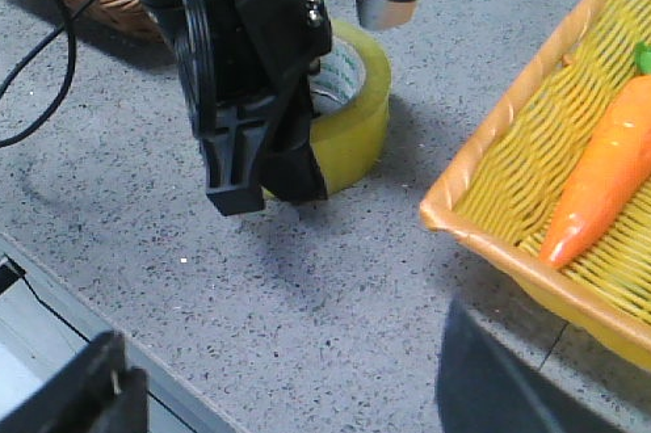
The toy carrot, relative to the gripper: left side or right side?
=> right
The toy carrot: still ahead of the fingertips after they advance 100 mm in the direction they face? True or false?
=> true
